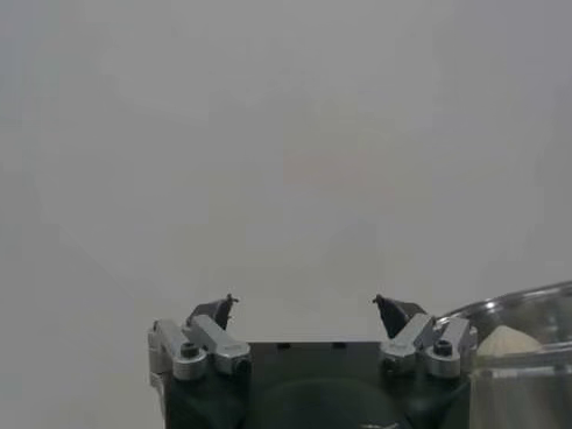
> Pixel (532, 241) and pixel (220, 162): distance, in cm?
roughly 53.1 centimeters
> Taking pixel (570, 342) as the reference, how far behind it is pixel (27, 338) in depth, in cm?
roughly 13.9 centimeters
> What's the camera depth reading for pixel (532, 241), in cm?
roughly 63.7 centimeters
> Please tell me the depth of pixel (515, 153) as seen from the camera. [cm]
roughly 62.6 centimeters
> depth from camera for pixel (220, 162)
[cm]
roughly 59.6 centimeters
